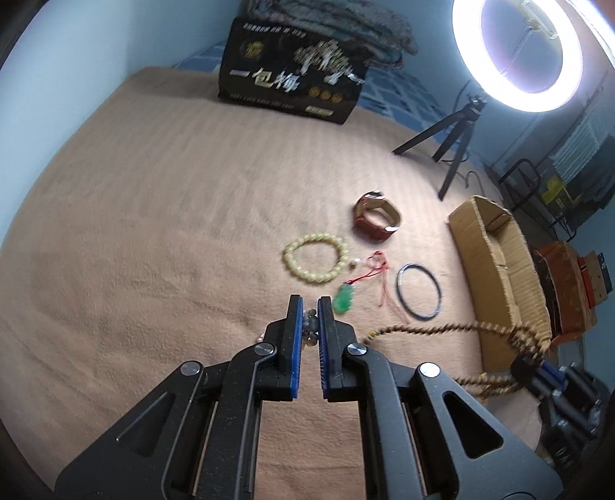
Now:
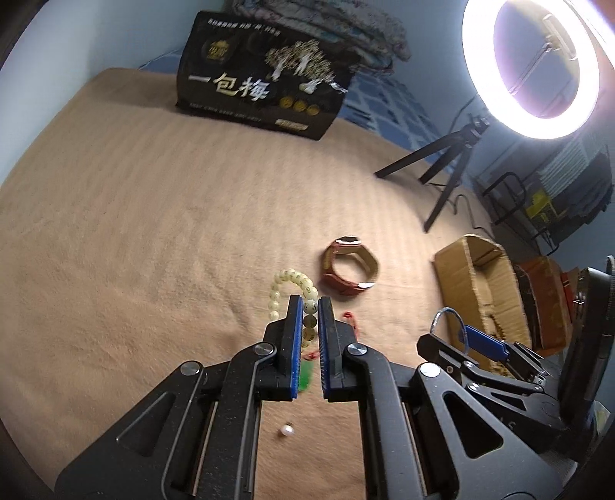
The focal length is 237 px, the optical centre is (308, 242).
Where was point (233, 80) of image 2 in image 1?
[268, 74]
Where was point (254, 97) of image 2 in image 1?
[286, 89]
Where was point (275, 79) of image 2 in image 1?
[303, 73]
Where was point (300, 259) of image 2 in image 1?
[336, 209]
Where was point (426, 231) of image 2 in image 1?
[440, 198]
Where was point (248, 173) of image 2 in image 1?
[288, 147]
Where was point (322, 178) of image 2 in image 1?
[348, 153]
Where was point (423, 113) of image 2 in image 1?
[434, 103]
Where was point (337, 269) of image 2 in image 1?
[367, 217]
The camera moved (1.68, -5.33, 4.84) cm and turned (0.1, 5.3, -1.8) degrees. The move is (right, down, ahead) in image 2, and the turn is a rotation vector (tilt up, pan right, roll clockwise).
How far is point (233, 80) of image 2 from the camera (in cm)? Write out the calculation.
Match in image 1: (268, 74)
Lens distortion: too large to triangulate
Depth by eye ≈ 24.2 cm
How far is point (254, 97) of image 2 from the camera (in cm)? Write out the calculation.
Match in image 1: (286, 89)
Lens distortion: too large to triangulate
Depth by eye ≈ 26.8 cm
